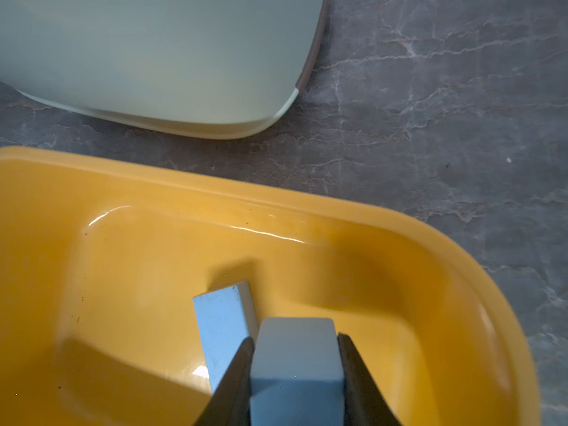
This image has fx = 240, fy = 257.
1. need distance the spot at pixel (545, 307) to the yellow tub located at (218, 188)
No need to be exact.
about 6 in
2. need distance the spot at pixel (144, 398) to the light-blue cube located at (294, 369)
No need to be exact.
about 5 in
3. need distance the spot at pixel (112, 332) to the spot at pixel (153, 143)
No need to be exact.
about 5 in
4. need distance the spot at pixel (282, 226) to the spot at pixel (24, 393)
No need to be exact.
about 7 in
5. In terms of distance from the camera, by what margin does the spot at pixel (112, 332) exceed the yellow tub located at (218, 188)? No need to be exact.
about 3 in
6. What's the z-distance of the light-blue cube located at (294, 369) from the camera? No need to be exact.
about 3 in
7. Tell me if the spot at pixel (144, 398) is beyond 4 in from the camera.
yes
8. At what distance from the camera does the spot at pixel (282, 226) appear? No need to be exact.
about 5 in
